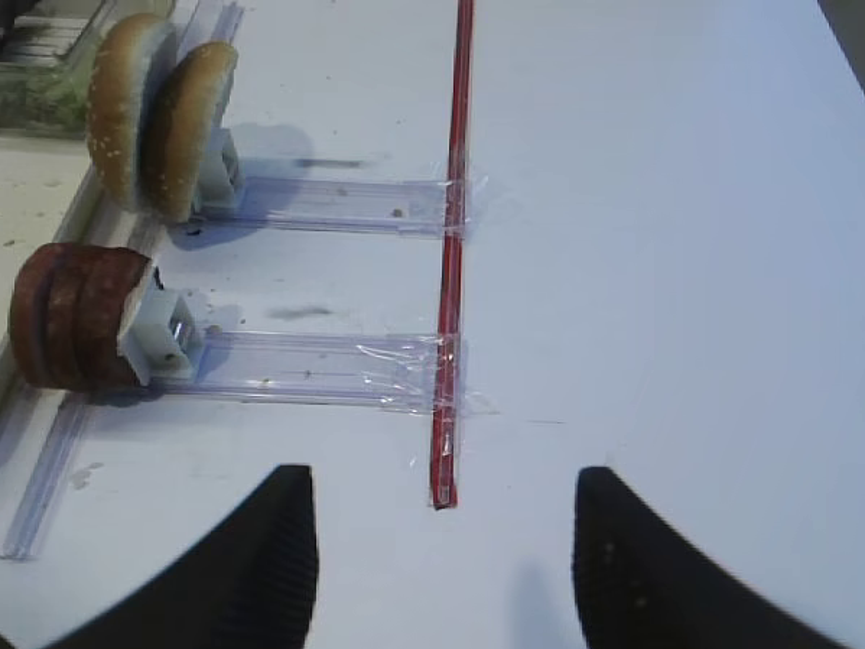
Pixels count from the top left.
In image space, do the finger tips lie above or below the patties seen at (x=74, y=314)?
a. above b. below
b.
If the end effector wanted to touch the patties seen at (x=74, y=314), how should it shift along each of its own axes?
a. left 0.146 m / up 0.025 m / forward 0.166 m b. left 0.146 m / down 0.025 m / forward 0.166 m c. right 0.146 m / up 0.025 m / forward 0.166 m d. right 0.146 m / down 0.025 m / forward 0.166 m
b.
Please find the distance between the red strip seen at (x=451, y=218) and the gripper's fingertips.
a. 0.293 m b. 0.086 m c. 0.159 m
a.
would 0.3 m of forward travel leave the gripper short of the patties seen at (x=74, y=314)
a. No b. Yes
a.
